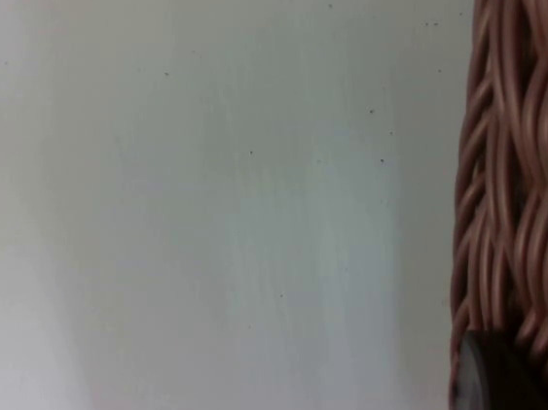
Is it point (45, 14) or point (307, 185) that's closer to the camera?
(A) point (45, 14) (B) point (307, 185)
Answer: A
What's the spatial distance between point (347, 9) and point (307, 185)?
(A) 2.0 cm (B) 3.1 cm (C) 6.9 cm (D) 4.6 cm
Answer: C
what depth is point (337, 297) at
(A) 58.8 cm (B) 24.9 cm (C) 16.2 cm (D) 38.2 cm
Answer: B
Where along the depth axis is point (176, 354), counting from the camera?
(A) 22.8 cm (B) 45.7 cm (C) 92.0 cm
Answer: A
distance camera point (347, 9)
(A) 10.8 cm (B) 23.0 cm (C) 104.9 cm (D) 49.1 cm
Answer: B
